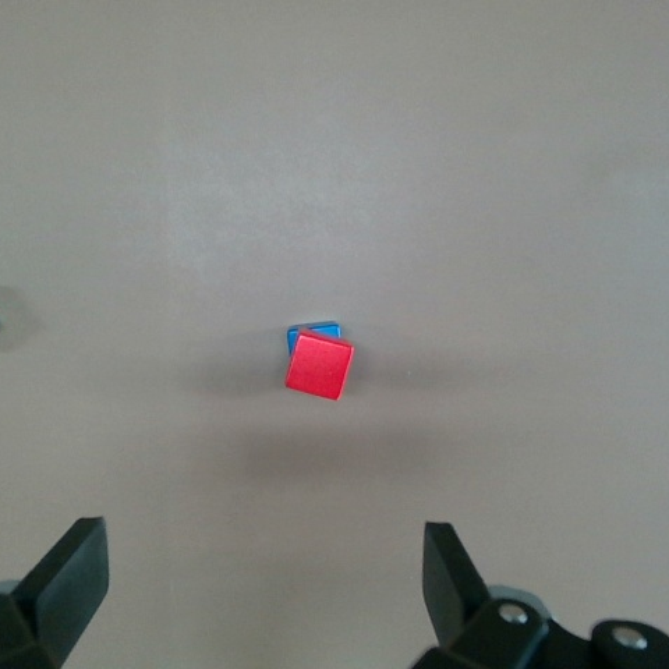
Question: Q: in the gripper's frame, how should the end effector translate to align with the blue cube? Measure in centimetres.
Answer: right 3.9 cm, then up 2.5 cm

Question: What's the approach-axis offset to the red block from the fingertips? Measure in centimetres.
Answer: 30.0 cm

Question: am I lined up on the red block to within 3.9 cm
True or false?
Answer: true

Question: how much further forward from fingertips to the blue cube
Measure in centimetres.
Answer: 34.7 cm

